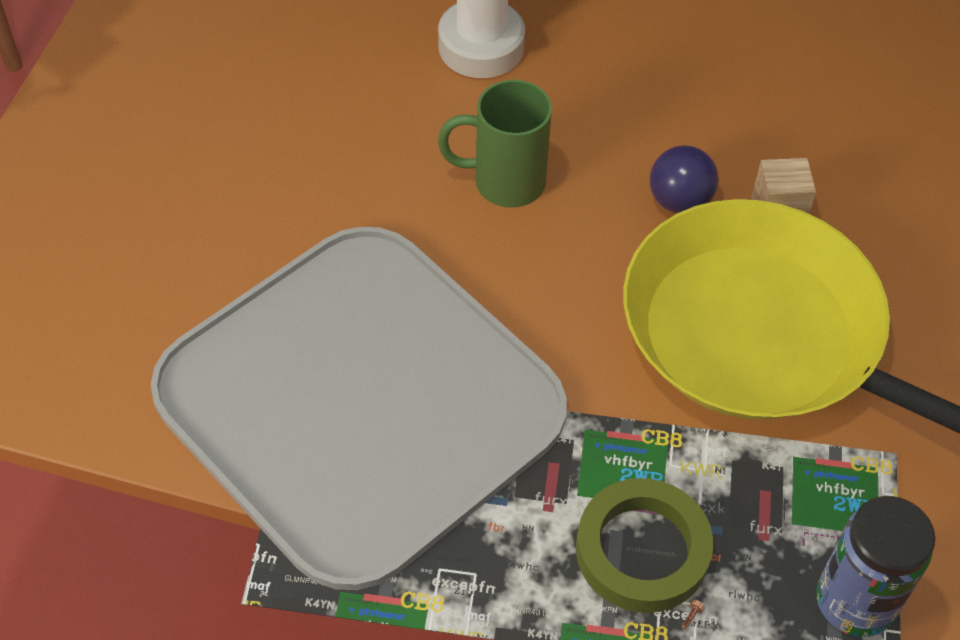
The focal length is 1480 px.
| Euclidean the block @ <785, 183>–the ball @ <683, 178> | 0.10 m |
| closer to camera (the bolt @ <695, 609> vs the ball @ <683, 178>) | the bolt |
| the point at <373, 410> to the bolt @ <695, 609> straight line | 0.33 m |
| the point at <186, 53> observed depth | 1.56 m |
| the block @ <785, 183> depth (from camera) | 1.40 m |
